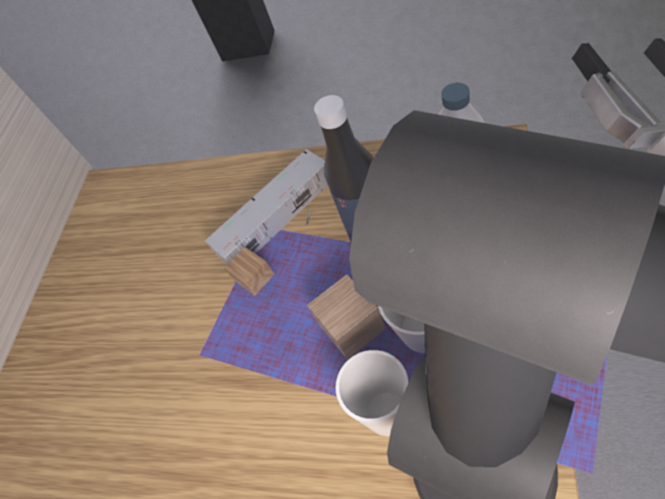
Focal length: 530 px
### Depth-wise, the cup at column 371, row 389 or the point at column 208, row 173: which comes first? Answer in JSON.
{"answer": "cup at column 371, row 389"}

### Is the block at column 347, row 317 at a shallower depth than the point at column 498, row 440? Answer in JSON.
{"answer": false}

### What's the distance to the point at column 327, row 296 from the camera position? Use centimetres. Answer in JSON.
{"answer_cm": 61.4}

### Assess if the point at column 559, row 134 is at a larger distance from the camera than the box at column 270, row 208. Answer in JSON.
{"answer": true}

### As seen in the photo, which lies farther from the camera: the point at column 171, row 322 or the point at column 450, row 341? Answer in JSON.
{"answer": "point at column 171, row 322"}

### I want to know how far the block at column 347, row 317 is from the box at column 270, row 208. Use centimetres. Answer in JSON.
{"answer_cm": 22.0}

